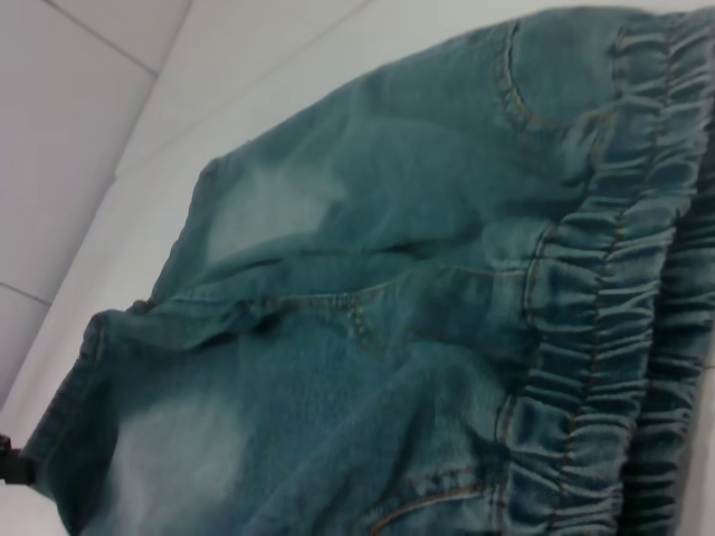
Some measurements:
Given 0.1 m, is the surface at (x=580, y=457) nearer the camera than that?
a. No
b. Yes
a
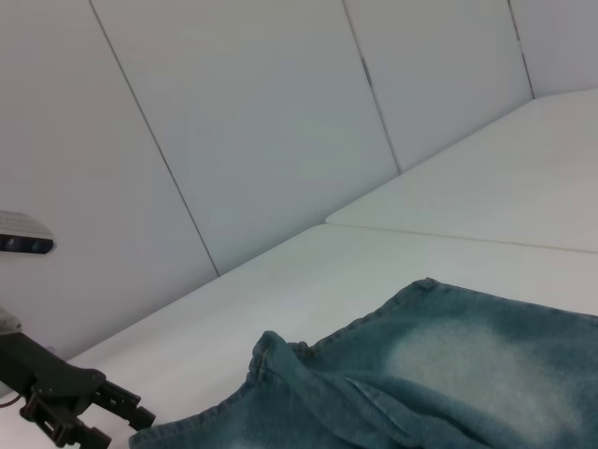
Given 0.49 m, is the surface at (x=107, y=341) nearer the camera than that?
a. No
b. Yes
a
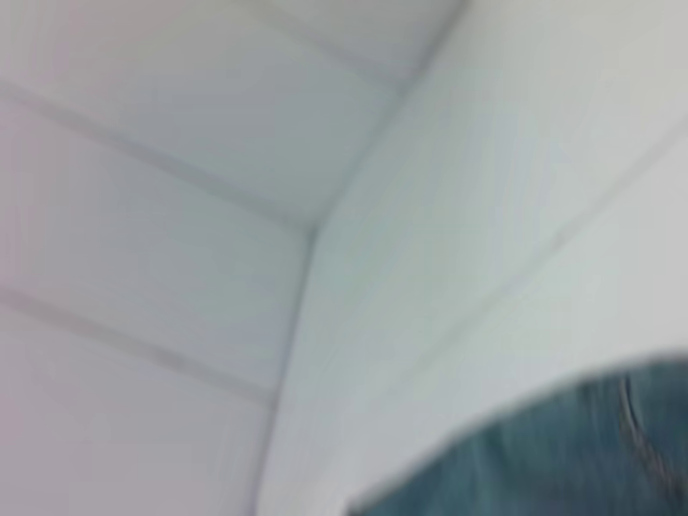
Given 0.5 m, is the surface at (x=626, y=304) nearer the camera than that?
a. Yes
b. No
a
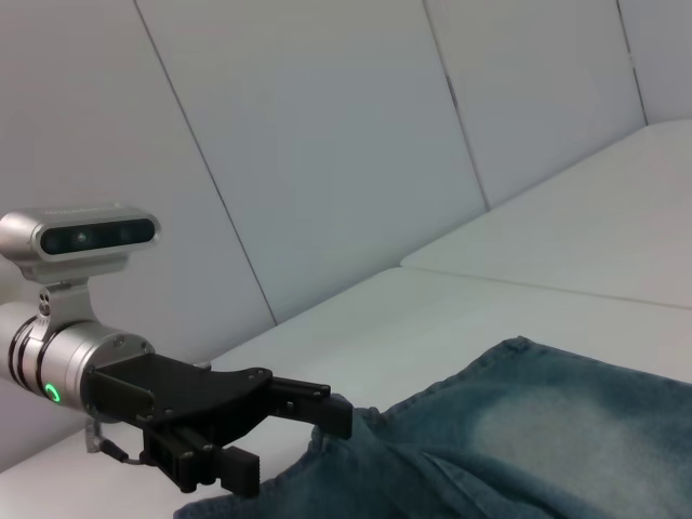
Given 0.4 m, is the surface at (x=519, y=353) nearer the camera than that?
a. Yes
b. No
b
